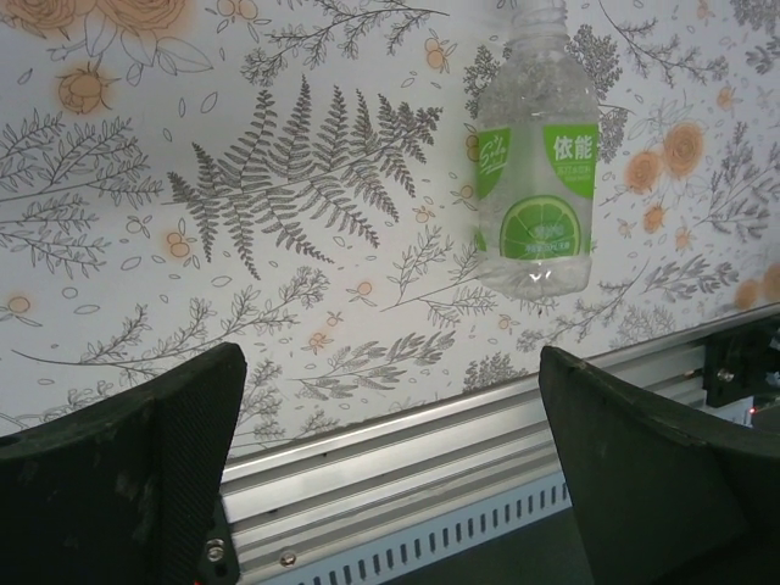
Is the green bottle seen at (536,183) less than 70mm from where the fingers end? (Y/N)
N.
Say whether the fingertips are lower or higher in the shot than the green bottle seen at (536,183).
Lower.
